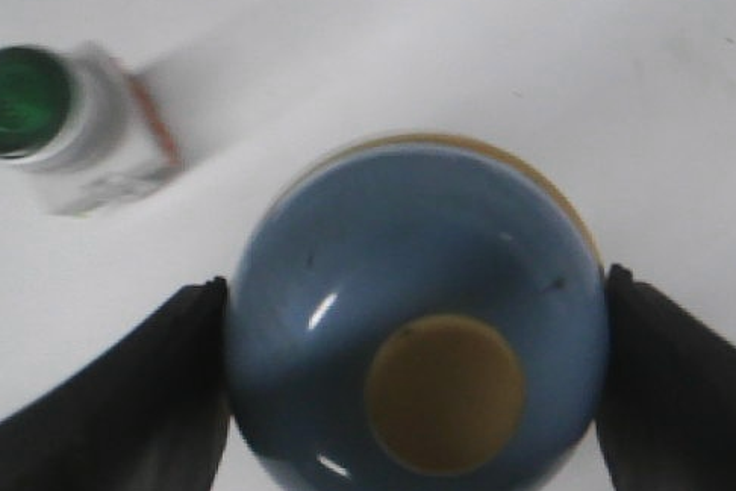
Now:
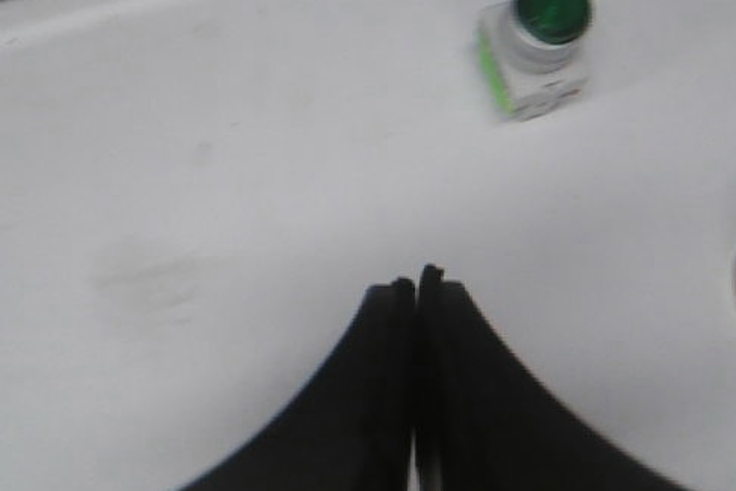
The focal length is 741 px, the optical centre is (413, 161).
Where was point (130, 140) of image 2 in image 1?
out of view
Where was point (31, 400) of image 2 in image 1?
out of view
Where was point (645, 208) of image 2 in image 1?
hidden
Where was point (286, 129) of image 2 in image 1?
out of view
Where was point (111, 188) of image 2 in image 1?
out of view
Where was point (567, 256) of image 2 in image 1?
hidden
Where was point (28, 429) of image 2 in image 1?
out of view
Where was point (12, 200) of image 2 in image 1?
out of view
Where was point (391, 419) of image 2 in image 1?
on the gripper
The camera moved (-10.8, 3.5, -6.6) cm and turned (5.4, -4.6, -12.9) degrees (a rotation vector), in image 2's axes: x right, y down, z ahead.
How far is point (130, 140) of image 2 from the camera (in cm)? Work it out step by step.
Match in image 1: out of view, so can't triangulate
Depth by eye ≈ 30.0 cm
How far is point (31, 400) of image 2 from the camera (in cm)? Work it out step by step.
Match in image 1: out of view, so can't triangulate
Depth by eye ≈ 27.4 cm
